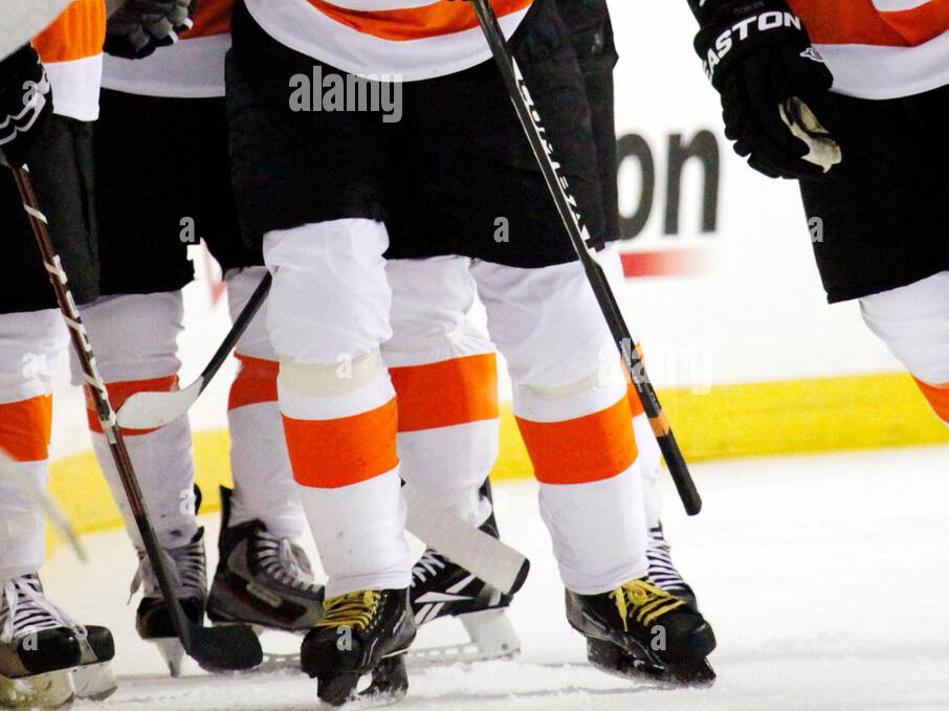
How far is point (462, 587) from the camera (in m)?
6.012
